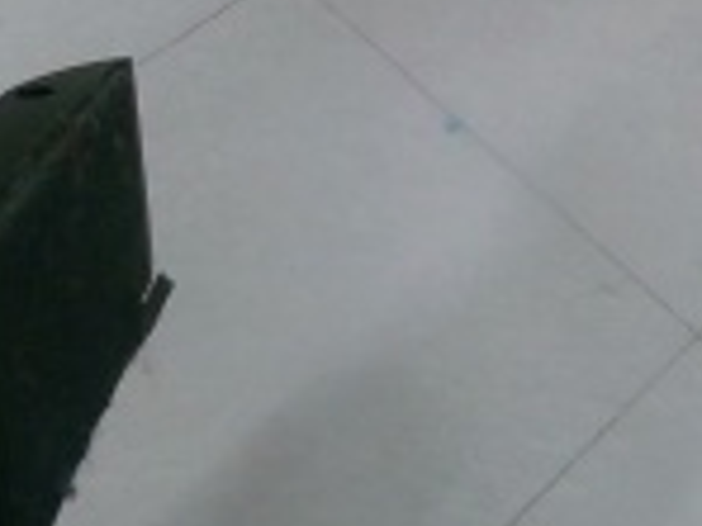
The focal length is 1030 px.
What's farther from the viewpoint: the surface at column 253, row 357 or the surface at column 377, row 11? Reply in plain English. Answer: Comparing the surface at column 253, row 357 with the surface at column 377, row 11, the object at greater depth is the surface at column 377, row 11.
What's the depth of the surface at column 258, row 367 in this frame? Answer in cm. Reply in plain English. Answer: The surface at column 258, row 367 has a depth from the camera of 14.6 centimetres.
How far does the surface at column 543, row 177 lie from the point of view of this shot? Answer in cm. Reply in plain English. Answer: The image puts the surface at column 543, row 177 at a depth of 16.0 centimetres.
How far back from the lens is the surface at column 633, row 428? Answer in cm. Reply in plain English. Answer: From the lens, the surface at column 633, row 428 is about 14.1 centimetres away.
